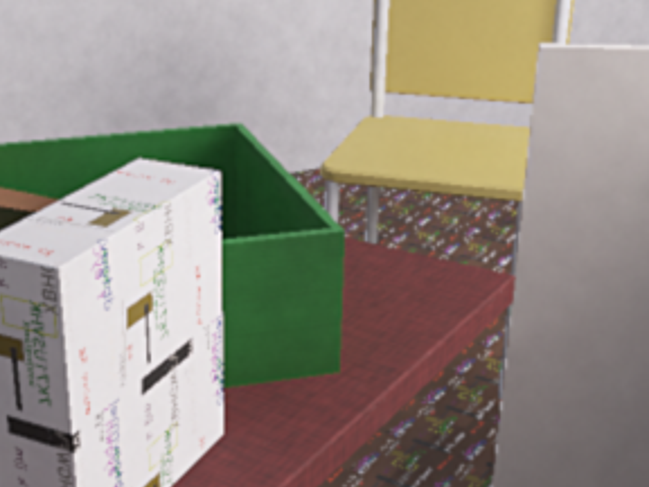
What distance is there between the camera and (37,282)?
585 millimetres

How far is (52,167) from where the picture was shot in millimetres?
1053

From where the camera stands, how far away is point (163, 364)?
0.698m

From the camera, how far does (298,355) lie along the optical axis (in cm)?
87.2

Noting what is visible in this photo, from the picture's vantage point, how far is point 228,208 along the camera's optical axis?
1.128m

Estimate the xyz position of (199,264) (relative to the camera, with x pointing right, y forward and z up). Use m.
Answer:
(-0.081, 0.721, -0.014)

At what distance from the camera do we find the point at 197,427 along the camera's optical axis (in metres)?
0.758

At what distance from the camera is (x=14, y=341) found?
0.607m

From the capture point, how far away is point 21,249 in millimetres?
598

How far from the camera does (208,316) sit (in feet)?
2.446
